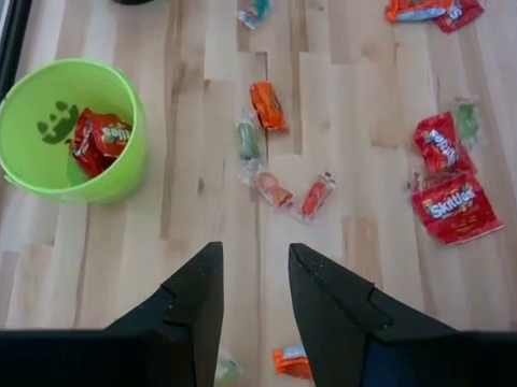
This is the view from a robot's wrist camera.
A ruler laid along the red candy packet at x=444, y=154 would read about 7.4 centimetres.
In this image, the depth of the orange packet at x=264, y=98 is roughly 45.1 centimetres.
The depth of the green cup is 39.3 centimetres.
